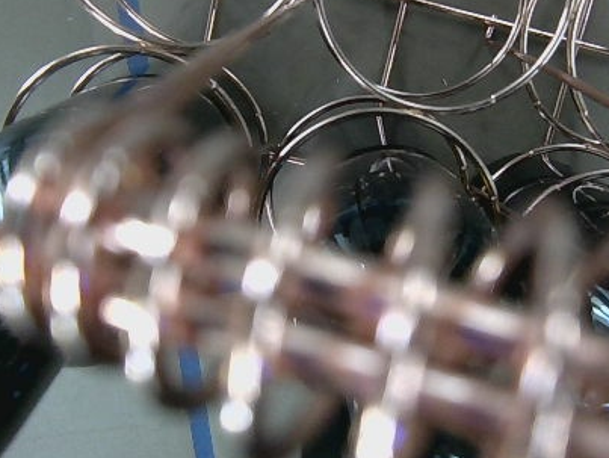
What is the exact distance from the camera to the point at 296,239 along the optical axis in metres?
0.09

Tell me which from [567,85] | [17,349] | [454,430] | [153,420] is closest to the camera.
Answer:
[454,430]

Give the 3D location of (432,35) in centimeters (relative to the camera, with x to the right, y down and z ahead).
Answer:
(6.2, -9.4, 33.0)

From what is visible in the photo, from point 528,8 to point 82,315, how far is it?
238 mm

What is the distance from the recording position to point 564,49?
12.82 inches

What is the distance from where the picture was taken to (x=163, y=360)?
0.09 metres

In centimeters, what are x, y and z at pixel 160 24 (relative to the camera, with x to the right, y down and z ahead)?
(-6.8, -9.7, 33.3)

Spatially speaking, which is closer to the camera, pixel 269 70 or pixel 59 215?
pixel 59 215

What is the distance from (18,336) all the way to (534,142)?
27.3cm

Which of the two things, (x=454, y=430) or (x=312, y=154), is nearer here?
(x=454, y=430)

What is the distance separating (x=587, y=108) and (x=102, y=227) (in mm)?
301

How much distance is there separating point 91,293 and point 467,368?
0.05 meters

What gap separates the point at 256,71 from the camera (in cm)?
33.7

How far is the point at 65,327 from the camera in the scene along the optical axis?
9.1cm

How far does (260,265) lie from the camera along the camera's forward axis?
8.8cm

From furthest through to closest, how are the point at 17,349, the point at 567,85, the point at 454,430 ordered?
the point at 567,85, the point at 17,349, the point at 454,430

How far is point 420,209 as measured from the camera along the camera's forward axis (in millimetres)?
154

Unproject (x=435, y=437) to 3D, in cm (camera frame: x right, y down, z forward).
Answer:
(1.8, 2.8, 9.5)

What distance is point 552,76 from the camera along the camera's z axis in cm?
33.0

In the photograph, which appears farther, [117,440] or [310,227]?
[117,440]

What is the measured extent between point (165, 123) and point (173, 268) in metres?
0.07

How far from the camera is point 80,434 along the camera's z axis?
390 millimetres
